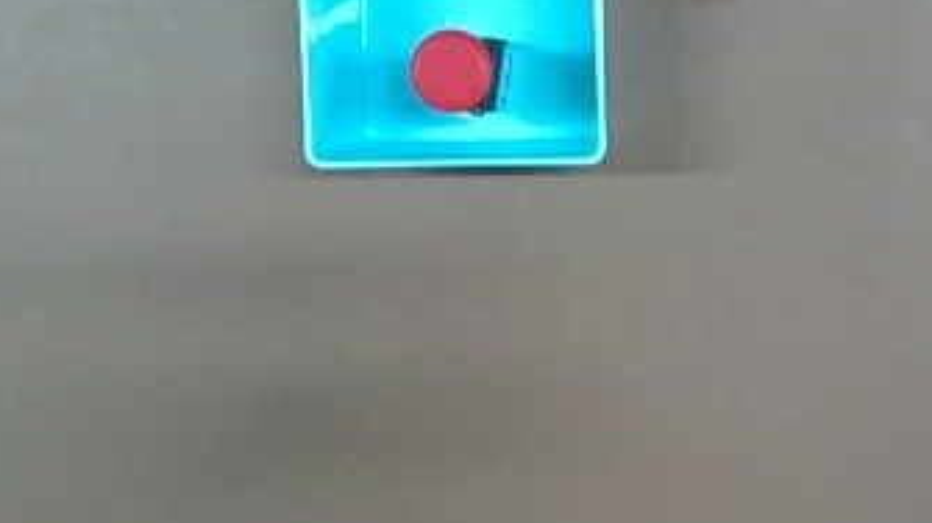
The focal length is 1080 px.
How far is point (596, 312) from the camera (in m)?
0.579
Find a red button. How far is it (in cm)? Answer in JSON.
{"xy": [449, 68], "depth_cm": 49.6}
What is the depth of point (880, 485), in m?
0.575
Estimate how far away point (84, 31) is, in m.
0.587
